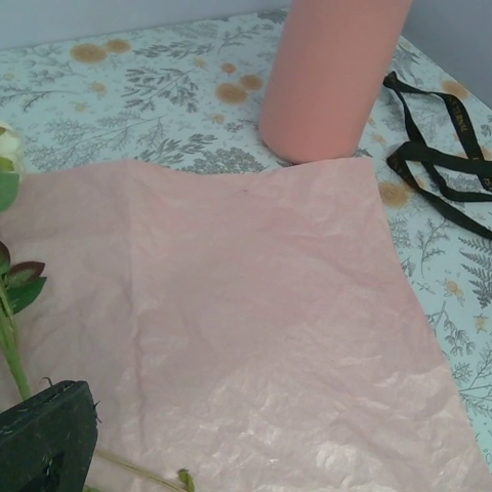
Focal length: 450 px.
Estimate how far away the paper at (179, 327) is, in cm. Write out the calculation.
True span ≈ 34.9 cm
Endpoints: (21, 329), (427, 325)
Apparent span = √((427 - 21)² + (329 - 325)²) = 406 px
Distance from the camera = focal length × true span / apparent span = 450 × 34.9 / 406 = 38.7 cm
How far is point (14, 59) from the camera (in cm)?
50.7
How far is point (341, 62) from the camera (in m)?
0.405
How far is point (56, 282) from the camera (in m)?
0.361
